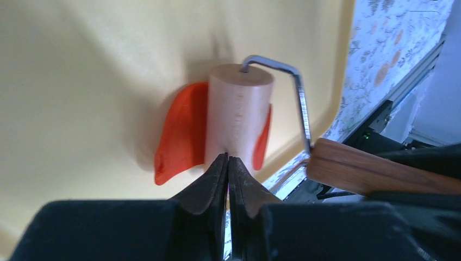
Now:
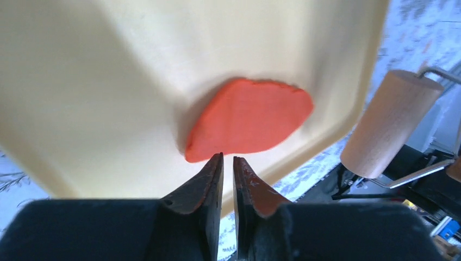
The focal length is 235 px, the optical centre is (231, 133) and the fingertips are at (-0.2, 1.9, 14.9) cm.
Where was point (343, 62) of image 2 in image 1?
[314, 58]
